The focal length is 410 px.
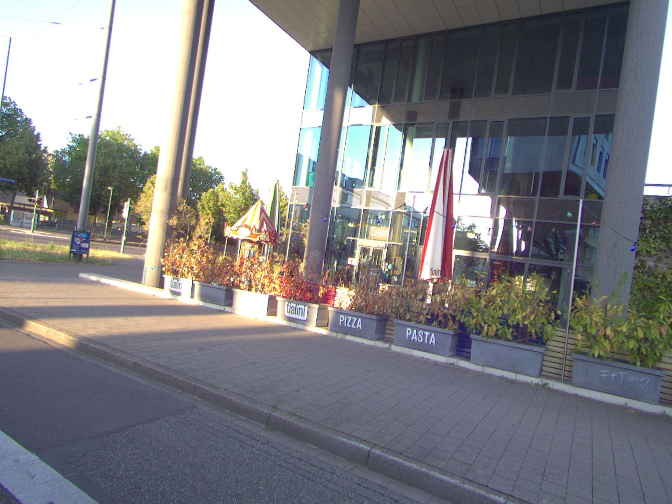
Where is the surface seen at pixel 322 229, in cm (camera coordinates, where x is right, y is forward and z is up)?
(-38, 1195, 62)

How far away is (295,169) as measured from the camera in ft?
64.8

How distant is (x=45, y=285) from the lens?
387 inches

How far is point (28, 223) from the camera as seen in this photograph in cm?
4288

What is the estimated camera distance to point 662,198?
630 inches

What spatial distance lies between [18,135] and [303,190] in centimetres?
4999

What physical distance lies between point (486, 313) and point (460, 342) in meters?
1.12

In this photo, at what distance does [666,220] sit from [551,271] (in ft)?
21.8

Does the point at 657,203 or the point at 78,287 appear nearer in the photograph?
the point at 78,287

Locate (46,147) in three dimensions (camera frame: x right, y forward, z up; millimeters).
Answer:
(-35771, 53423, 12406)

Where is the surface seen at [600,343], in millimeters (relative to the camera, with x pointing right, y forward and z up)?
(3419, 5162, -1132)

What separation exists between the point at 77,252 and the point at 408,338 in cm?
1572

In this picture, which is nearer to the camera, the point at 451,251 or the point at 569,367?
the point at 569,367

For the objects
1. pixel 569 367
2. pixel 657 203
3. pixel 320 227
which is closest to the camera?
pixel 569 367

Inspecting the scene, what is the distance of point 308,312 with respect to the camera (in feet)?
25.6

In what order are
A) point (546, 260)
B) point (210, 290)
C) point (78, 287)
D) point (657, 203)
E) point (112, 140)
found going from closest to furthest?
point (210, 290) → point (78, 287) → point (546, 260) → point (657, 203) → point (112, 140)

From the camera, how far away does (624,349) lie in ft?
17.7

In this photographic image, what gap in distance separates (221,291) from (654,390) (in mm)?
7697

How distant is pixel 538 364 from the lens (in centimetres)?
565

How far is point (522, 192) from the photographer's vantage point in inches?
556

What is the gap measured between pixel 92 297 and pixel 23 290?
1385mm

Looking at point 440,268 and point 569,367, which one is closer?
point 569,367

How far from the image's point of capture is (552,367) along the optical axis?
598 cm
